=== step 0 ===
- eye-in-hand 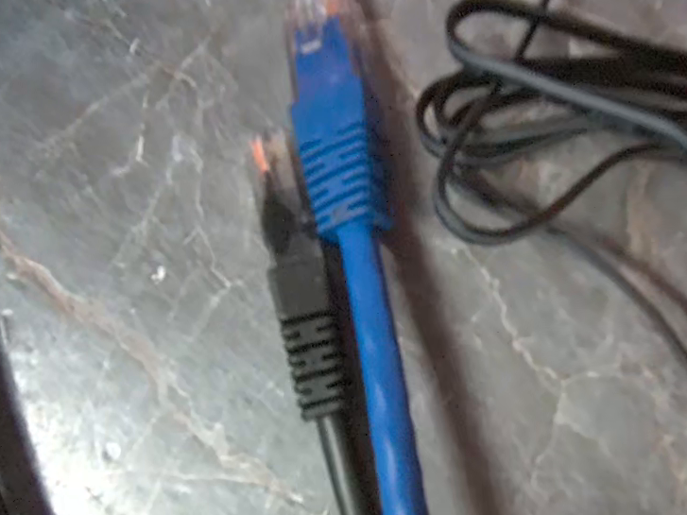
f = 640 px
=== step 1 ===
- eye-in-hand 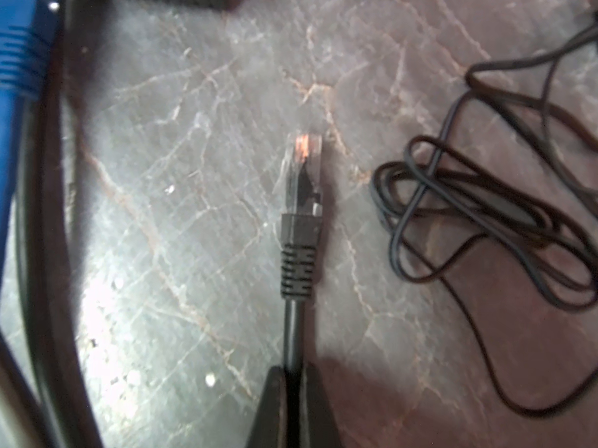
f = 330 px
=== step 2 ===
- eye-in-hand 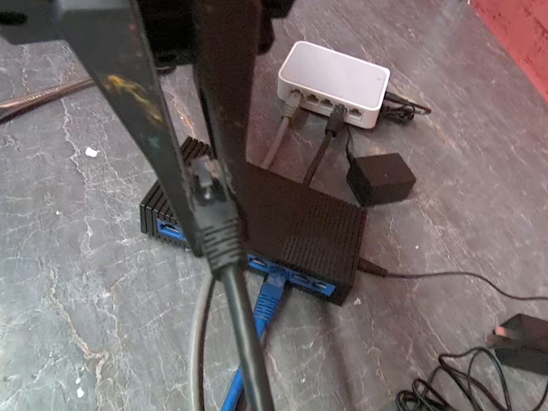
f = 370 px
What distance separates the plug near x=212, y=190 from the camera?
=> Around 13.0 centimeters
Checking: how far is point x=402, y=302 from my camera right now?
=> Around 26.8 centimeters
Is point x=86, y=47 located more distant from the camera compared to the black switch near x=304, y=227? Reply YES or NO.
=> NO
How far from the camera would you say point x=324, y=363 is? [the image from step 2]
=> Around 23.3 centimeters
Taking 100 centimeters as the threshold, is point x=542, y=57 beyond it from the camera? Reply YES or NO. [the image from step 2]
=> NO
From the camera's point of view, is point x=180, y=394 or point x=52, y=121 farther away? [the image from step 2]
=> Point x=52, y=121
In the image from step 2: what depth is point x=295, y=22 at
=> Around 48.1 centimeters
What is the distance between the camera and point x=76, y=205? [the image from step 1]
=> Around 9.4 centimeters
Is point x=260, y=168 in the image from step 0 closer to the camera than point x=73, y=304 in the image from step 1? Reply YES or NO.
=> NO
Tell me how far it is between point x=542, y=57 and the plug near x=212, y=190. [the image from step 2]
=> Around 67.4 centimeters
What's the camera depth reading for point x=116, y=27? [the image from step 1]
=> Around 9.5 centimeters
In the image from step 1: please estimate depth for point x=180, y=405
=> Around 9.9 centimeters
